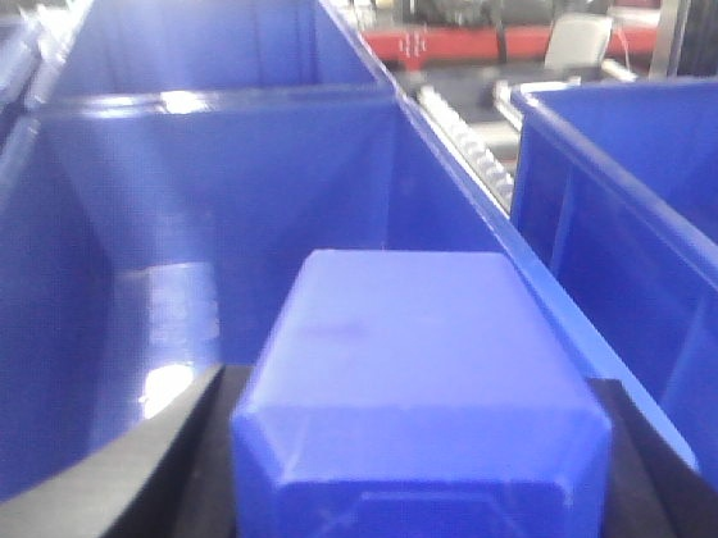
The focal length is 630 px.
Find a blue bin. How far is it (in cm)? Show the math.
Position in the image: (417, 419)
Edges: (233, 432), (608, 432)
Size in pixels = 608 - 233 = 375 px
True size ≈ 4.2 cm
Depth = focal length · true size / size in pixels = 630 · 4.2 / 375 = 7.1 cm
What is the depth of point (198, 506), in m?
0.09
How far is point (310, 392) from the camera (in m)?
0.08
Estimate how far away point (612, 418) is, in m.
0.10
